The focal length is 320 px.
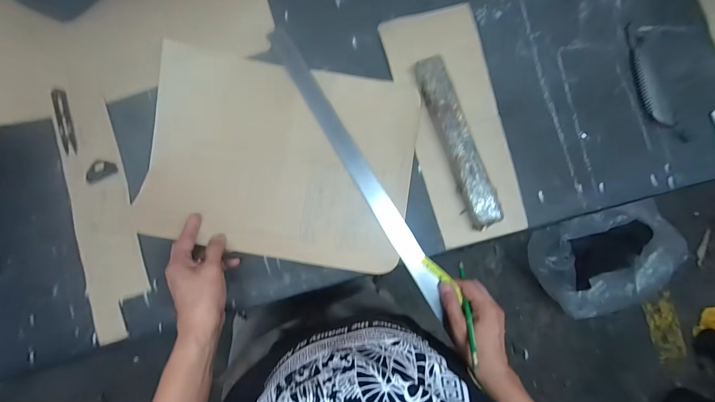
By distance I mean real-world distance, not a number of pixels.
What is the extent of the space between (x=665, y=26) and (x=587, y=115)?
0.666 feet

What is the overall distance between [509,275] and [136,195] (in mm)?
1383

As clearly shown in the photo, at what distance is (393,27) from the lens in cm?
51.9

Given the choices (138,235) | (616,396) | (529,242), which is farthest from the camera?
(616,396)

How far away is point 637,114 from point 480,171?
0.288m

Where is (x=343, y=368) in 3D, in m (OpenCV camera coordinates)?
(-0.013, 0.153, 0.294)

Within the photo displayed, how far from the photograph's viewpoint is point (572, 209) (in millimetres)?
494

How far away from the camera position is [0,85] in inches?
23.56

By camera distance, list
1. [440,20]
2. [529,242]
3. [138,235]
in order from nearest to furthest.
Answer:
[138,235], [440,20], [529,242]

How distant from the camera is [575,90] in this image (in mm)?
519

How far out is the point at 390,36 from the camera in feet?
1.694

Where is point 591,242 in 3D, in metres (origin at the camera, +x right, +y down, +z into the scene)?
(0.838, 0.150, 1.152)

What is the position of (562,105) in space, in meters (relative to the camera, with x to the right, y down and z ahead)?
(0.328, -0.153, 0.515)

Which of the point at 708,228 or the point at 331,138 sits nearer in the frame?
the point at 331,138

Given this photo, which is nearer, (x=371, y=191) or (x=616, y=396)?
(x=371, y=191)

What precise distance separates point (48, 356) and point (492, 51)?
81.2 centimetres

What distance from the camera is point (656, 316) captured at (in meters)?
1.388

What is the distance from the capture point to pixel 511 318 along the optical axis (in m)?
1.420

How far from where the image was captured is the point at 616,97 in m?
0.518

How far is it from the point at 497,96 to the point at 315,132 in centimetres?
29.1

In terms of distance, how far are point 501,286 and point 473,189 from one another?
1.113 meters

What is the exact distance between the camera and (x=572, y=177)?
500 millimetres

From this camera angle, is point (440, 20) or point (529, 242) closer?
point (440, 20)
